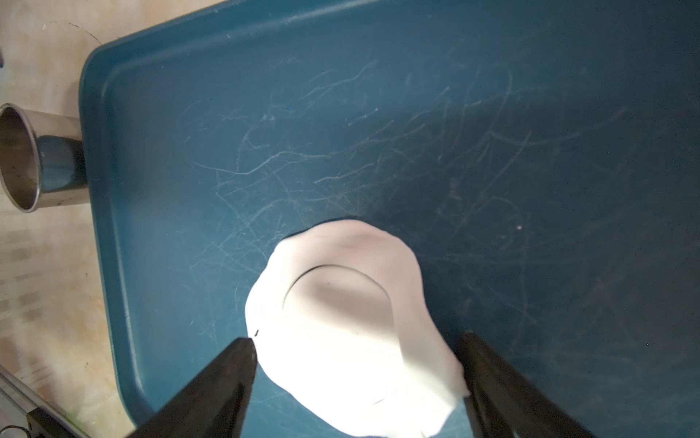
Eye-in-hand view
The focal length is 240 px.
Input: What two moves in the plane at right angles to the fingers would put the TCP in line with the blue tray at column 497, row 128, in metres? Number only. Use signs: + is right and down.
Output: [0.050, -0.075]
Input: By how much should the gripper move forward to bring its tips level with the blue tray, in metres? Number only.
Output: 0.028
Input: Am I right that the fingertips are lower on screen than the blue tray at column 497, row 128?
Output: yes
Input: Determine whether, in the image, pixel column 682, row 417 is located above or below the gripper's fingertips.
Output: below
